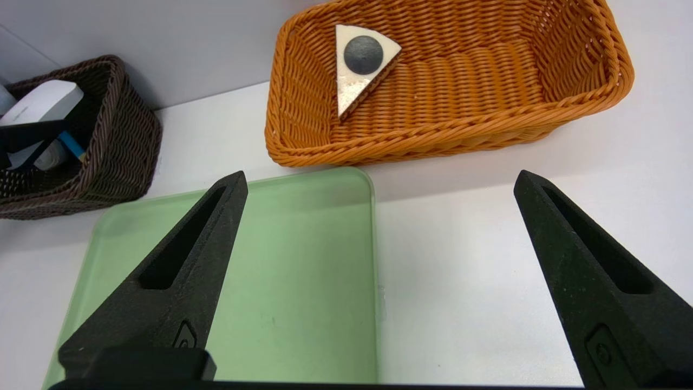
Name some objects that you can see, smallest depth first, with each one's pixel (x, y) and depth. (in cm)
- green tray: [298, 301]; 34.4 cm
- cake slice: [365, 56]; 35.9 cm
- orange wicker basket: [469, 75]; 38.3 cm
- dark brown wicker basket: [122, 135]; 42.8 cm

